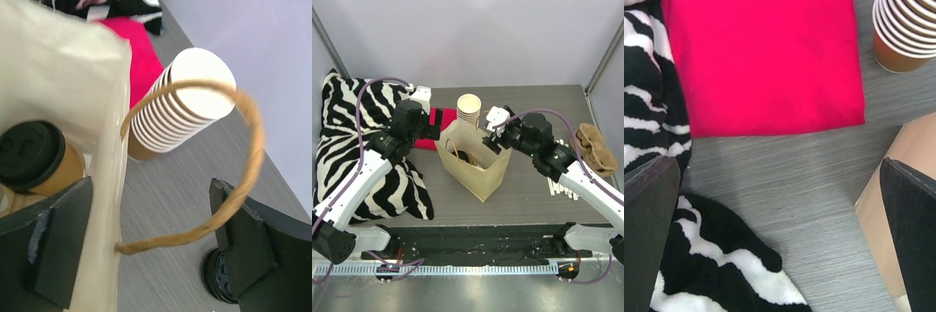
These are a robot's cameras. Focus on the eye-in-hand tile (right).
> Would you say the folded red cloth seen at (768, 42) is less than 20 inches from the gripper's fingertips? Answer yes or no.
yes
